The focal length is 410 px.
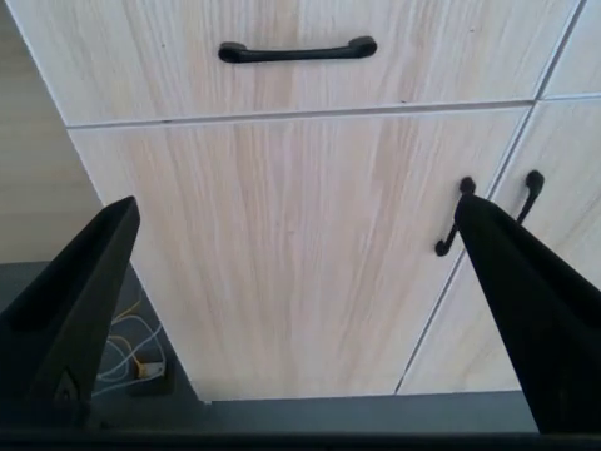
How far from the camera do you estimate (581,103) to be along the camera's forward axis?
0.427m

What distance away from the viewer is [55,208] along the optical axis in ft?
3.661

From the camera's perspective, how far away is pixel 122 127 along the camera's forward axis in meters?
0.375

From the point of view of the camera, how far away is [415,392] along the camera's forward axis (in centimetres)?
99.9

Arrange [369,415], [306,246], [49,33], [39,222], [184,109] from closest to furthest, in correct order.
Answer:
1. [49,33]
2. [184,109]
3. [306,246]
4. [369,415]
5. [39,222]

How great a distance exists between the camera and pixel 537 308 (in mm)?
90

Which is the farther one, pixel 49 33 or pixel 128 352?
pixel 128 352

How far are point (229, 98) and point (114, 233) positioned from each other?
290mm

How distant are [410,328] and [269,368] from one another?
289 mm

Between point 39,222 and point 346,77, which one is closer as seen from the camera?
point 346,77

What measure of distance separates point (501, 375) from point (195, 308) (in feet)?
2.355

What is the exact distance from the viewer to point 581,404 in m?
0.077

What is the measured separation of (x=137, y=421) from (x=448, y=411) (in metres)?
0.743

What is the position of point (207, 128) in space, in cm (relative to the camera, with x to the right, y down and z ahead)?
(-8.8, -9.2, 38.6)

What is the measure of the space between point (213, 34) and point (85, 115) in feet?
0.466

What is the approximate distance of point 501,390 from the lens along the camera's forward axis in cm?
100.8

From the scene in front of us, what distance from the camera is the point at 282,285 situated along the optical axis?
1.963ft

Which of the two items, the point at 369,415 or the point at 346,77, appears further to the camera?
the point at 369,415

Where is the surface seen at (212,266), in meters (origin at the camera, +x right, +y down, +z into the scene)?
(-0.119, 0.055, 0.550)

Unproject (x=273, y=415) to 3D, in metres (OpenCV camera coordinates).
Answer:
(-0.064, 0.453, 0.981)

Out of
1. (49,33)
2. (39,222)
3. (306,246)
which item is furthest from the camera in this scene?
(39,222)

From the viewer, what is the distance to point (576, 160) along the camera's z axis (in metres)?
0.486

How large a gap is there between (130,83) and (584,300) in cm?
35.5
